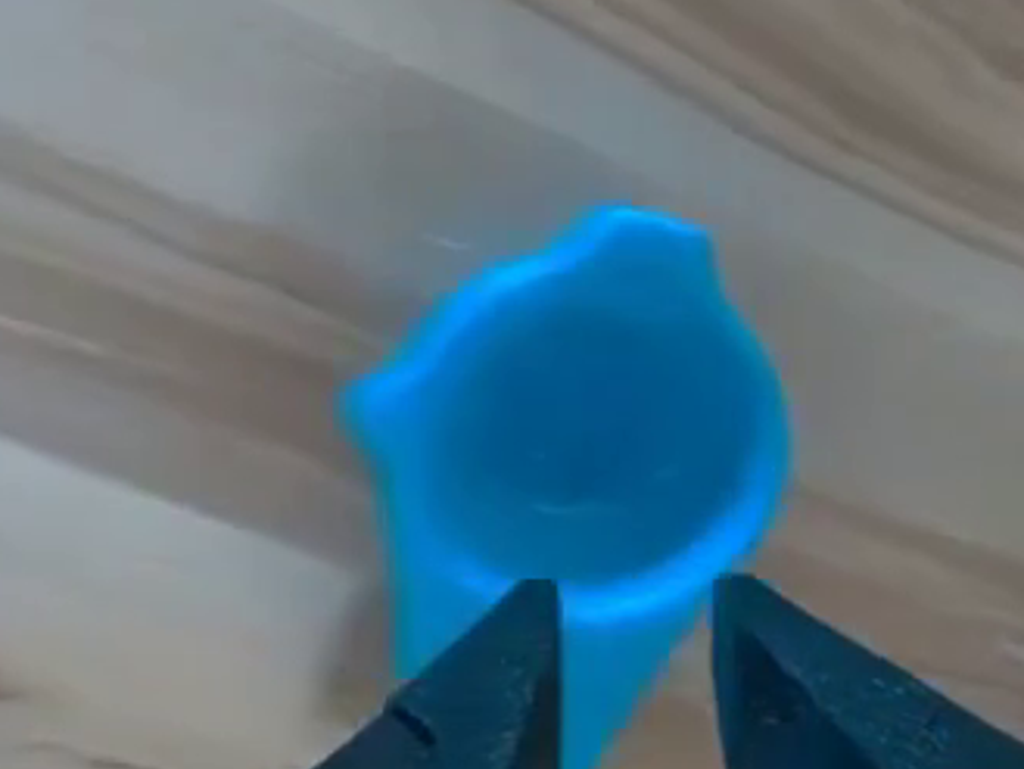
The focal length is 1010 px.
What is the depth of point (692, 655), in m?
0.20
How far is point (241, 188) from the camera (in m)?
0.17
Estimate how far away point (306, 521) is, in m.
0.19
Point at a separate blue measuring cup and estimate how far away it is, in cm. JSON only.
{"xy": [571, 421], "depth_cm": 16.4}
